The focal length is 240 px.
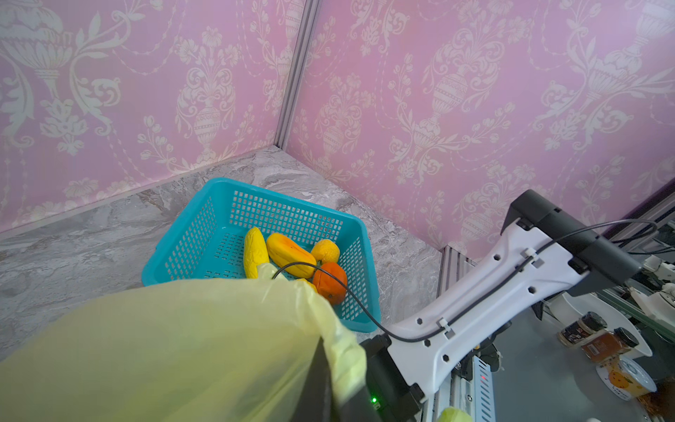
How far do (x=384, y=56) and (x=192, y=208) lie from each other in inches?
25.19

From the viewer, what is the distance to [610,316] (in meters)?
0.658

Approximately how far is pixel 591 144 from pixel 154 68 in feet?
3.232

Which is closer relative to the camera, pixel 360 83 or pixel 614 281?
pixel 614 281

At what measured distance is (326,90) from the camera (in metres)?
0.813

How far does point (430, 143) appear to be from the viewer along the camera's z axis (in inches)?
28.65

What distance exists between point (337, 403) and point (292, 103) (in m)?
0.920

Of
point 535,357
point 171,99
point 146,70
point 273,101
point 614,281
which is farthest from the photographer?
point 273,101

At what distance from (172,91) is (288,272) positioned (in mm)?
445

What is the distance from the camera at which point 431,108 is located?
691mm

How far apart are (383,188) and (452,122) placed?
0.286m

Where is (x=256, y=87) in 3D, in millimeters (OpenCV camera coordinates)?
(-237, -339, 720)

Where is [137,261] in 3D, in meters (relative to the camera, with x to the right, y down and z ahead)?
(-0.353, 0.092, 0.424)

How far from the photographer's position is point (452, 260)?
763 millimetres

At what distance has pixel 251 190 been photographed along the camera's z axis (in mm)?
513

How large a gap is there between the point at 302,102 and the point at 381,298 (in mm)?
682

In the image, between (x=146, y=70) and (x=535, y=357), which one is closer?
(x=146, y=70)

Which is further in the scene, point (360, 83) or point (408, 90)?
point (360, 83)

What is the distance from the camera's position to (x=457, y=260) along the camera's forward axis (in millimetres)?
771

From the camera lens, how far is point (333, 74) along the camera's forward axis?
0.782 m

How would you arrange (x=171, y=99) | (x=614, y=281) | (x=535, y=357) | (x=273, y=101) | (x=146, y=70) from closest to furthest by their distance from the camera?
(x=614, y=281) < (x=146, y=70) < (x=171, y=99) < (x=535, y=357) < (x=273, y=101)

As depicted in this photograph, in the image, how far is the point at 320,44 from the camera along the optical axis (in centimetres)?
76.7

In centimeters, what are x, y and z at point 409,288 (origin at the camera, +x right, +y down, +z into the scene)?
(19.0, 19.5, 60.9)
